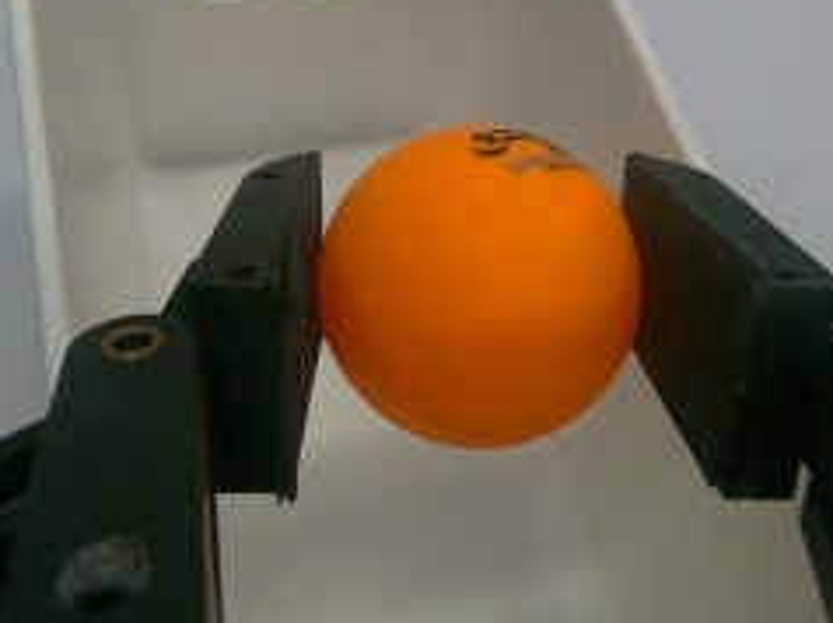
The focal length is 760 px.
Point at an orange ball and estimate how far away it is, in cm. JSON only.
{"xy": [477, 288], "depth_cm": 8.4}
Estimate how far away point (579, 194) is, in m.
0.090
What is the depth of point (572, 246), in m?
0.086
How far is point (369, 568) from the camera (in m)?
0.174
